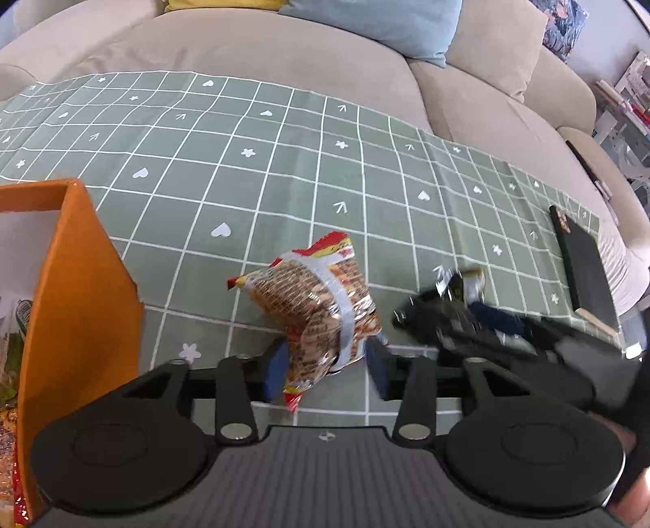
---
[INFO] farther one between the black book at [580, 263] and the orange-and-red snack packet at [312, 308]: the black book
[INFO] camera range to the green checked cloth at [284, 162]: 28 centimeters
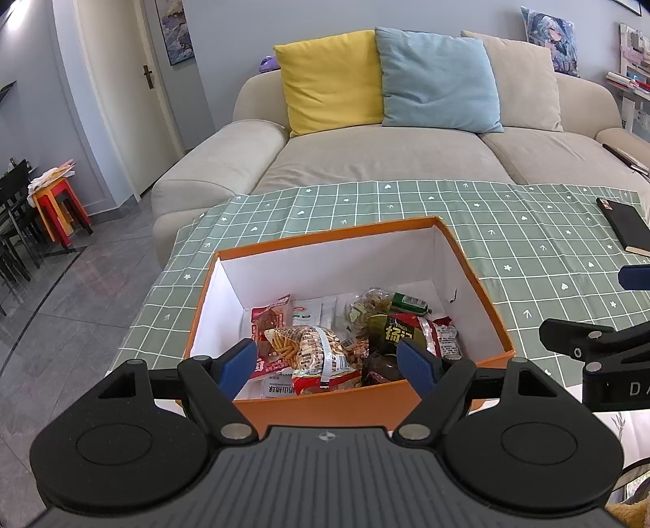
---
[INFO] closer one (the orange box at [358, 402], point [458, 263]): the orange box at [358, 402]
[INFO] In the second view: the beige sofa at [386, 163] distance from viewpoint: 75 centimeters
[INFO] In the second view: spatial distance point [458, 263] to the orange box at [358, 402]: 19 centimeters
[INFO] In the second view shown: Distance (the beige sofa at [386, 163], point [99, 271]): 164 centimeters
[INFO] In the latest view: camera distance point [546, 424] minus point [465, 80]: -78 centimeters
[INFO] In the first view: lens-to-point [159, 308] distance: 18 centimeters
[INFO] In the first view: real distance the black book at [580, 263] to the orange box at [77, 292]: 54 centimeters
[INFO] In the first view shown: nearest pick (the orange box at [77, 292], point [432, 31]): the orange box at [77, 292]
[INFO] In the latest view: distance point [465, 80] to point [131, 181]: 228 centimeters
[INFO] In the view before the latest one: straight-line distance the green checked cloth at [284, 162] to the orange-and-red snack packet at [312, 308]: 19 centimeters
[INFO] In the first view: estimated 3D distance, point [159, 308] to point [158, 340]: 2 centimeters
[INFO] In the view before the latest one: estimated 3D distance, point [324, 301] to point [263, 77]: 37 centimeters
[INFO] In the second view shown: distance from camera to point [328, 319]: 40 centimeters
